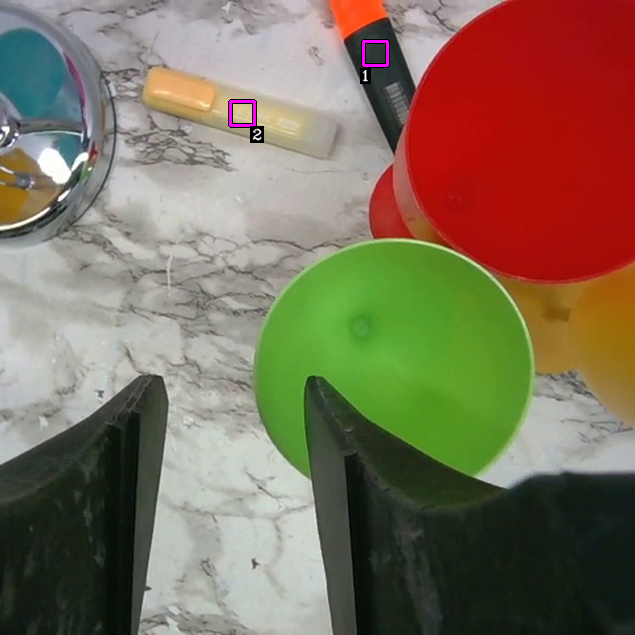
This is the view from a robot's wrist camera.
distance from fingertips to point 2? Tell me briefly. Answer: About 21.0 centimetres.
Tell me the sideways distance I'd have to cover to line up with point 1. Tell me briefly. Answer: 7.6 centimetres to the right or so.
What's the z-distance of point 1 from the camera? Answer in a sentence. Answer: It's roughly 28.9 centimetres from the lens.
